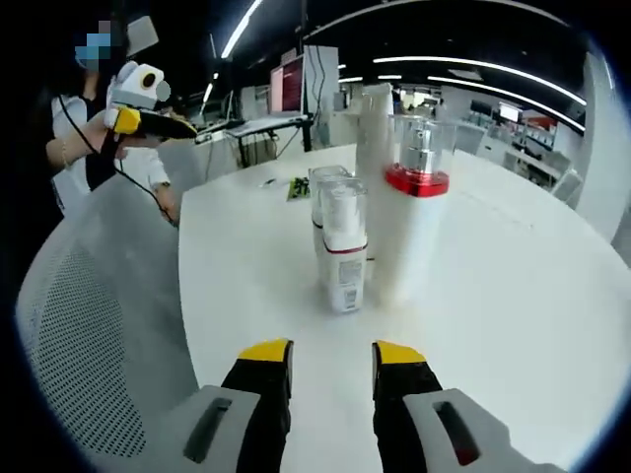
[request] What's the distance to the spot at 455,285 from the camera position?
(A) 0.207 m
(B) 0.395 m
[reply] A
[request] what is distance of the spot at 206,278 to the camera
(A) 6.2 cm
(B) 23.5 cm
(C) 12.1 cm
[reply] B
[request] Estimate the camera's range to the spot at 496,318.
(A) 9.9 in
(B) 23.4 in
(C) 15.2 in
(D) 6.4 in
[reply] D
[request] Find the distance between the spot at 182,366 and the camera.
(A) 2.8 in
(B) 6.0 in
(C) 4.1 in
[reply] B
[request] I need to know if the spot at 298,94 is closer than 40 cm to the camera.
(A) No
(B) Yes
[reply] A
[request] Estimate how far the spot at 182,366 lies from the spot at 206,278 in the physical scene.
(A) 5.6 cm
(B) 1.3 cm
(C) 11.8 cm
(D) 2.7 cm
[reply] C
